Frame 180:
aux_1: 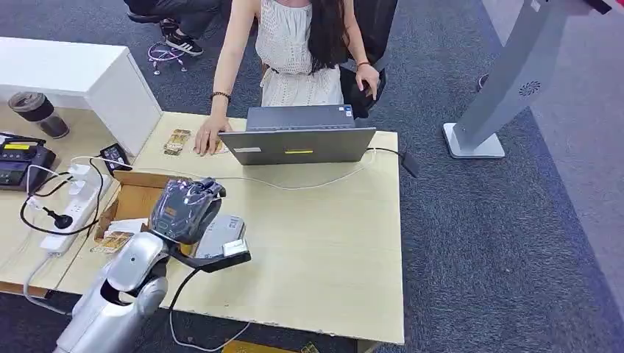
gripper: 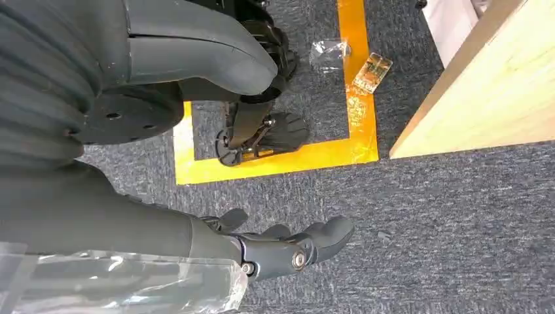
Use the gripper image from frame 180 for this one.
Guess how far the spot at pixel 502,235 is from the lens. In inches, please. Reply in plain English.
Roughly 21.9 in.
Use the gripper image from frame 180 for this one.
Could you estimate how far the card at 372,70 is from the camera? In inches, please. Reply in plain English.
It's roughly 25.9 in from the lens.
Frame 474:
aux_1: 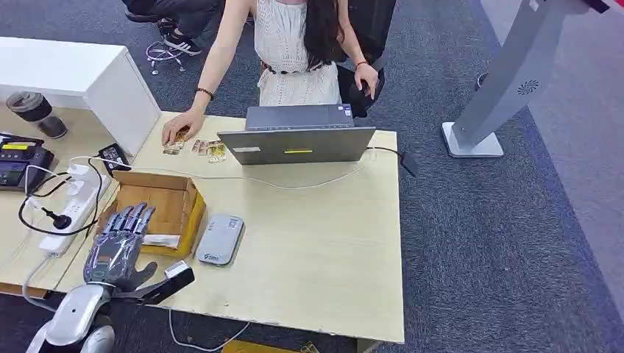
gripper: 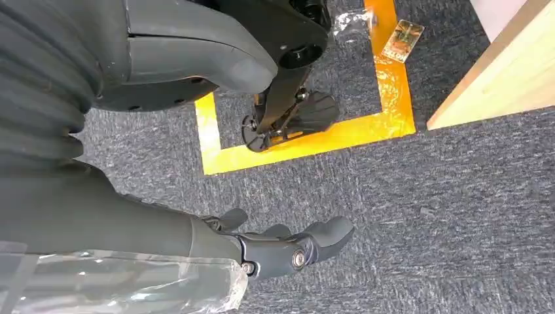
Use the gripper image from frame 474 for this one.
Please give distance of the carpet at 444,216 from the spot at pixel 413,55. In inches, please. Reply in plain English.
Just about 13.6 in.
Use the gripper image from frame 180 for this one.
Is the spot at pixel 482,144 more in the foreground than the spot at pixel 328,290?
Yes
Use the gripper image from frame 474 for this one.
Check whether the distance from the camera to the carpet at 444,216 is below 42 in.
Yes
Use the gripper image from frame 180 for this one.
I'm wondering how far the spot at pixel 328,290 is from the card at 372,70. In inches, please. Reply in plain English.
Just about 20.4 in.
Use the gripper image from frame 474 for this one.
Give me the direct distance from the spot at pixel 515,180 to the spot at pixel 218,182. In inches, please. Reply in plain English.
About 25.7 in, straight-line.
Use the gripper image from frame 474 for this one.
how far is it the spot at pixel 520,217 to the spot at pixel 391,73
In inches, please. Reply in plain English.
About 14.8 in.
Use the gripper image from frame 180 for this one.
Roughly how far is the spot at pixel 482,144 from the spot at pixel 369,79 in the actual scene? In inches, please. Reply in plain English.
Just about 10.6 in.
